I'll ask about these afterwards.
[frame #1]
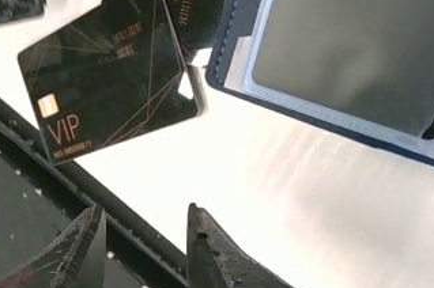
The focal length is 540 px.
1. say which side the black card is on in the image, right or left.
left
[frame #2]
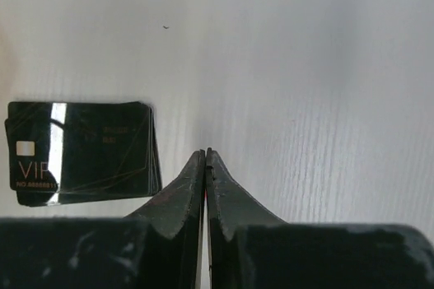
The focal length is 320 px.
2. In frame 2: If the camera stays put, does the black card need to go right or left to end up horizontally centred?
right
